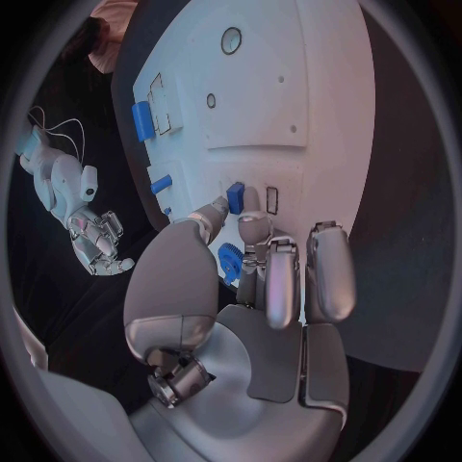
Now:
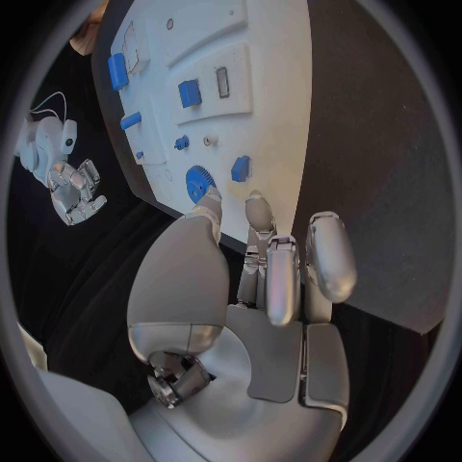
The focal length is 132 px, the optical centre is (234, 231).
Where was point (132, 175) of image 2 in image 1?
[153, 213]
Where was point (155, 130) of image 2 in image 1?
[187, 197]
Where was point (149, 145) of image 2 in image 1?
[179, 208]
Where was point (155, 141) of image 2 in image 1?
[186, 207]
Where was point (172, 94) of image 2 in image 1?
[211, 178]
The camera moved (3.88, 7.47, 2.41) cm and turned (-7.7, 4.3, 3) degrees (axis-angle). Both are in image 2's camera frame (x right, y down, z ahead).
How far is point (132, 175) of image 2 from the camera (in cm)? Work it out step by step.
Match in image 1: (153, 213)
Lens distortion: too large to triangulate
Depth ≈ 41.4 cm
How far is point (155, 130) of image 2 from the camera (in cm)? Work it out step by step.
Match in image 1: (187, 197)
Lens distortion: too large to triangulate
Depth ≈ 19.0 cm
